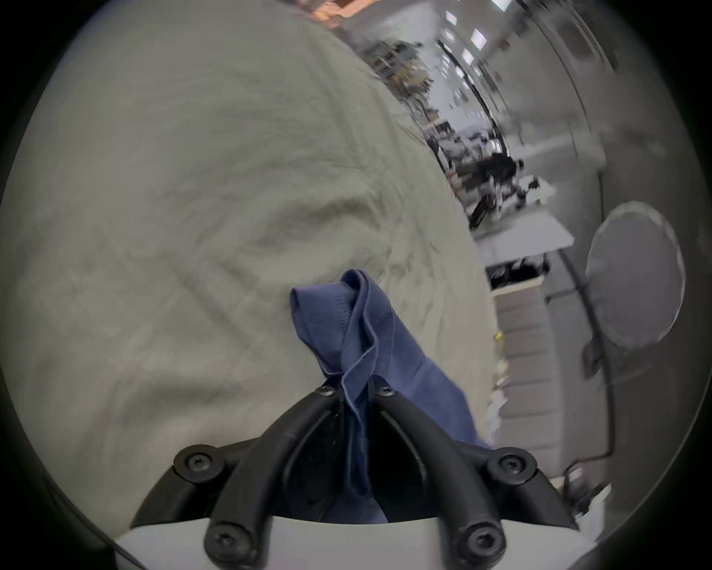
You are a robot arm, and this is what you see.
- range the spot at <483, 379> to the spot at <391, 422> (cm): 61.4
- the spot at <510, 188> depth estimate (cm): 205.9
- spatial distance the spot at <488, 207> to the spot at <506, 228> (cm): 107.5
- the spot at <291, 107>-the spot at <391, 422> closer to camera: spot at <391, 422>
- depth at the spot at <488, 207> (cm): 227.8
- depth of the spot at <483, 379> (cm): 51.0
